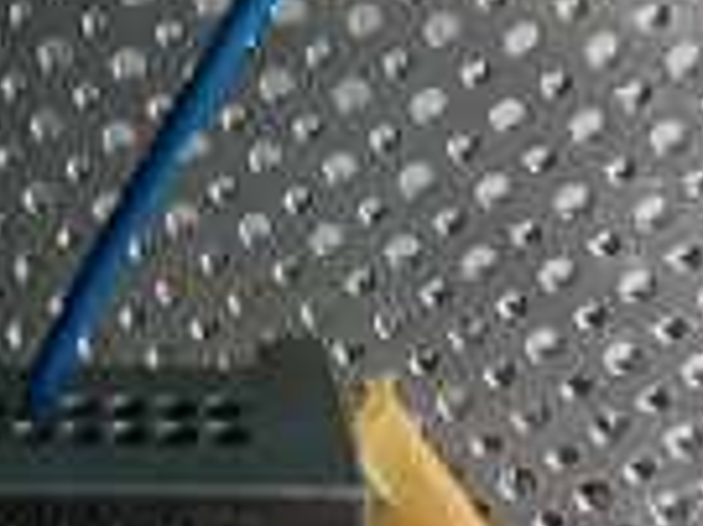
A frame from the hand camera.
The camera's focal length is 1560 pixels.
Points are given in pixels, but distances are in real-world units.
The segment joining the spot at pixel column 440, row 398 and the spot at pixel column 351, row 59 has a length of 9.7 centimeters.
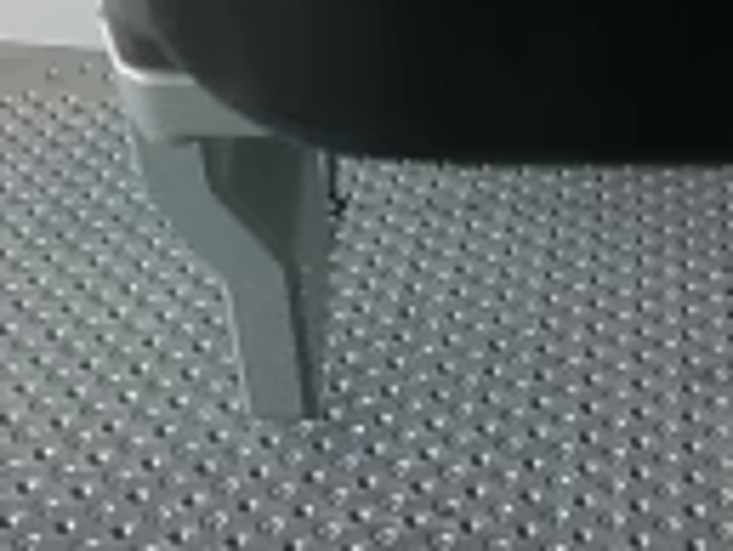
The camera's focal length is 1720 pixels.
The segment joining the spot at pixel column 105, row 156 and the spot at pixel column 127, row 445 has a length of 24.2 centimeters.
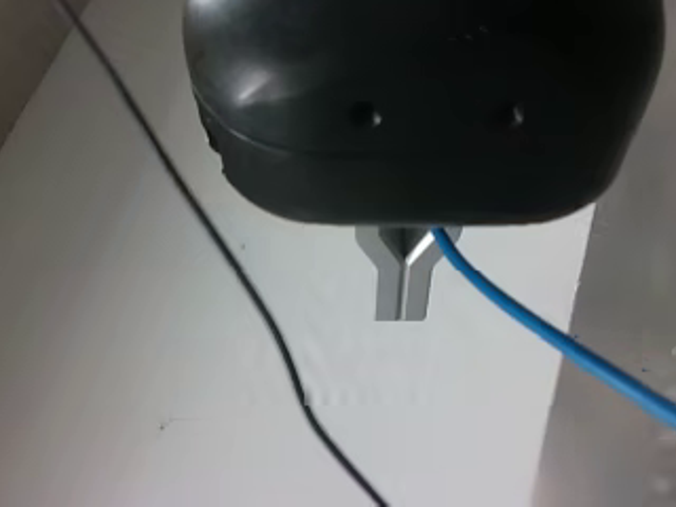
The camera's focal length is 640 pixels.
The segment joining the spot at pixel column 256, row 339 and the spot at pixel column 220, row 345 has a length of 2.8 centimeters.
